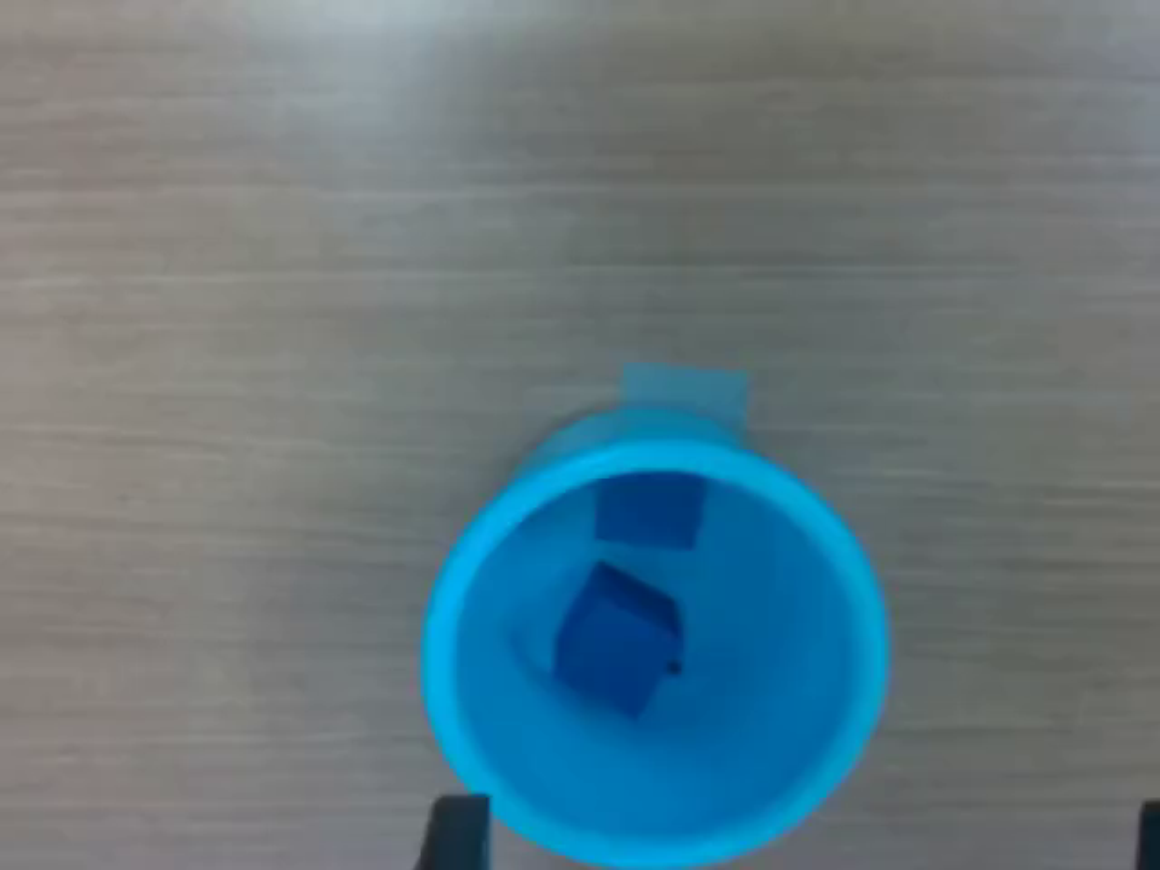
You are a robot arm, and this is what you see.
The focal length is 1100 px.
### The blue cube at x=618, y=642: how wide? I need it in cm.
Close to 3.1 cm.

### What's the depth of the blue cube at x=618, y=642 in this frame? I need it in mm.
The camera is 284 mm from the blue cube at x=618, y=642.

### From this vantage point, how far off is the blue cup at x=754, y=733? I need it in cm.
Its depth is about 27.4 cm.

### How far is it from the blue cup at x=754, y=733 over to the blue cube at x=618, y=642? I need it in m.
Straight line: 0.040 m.

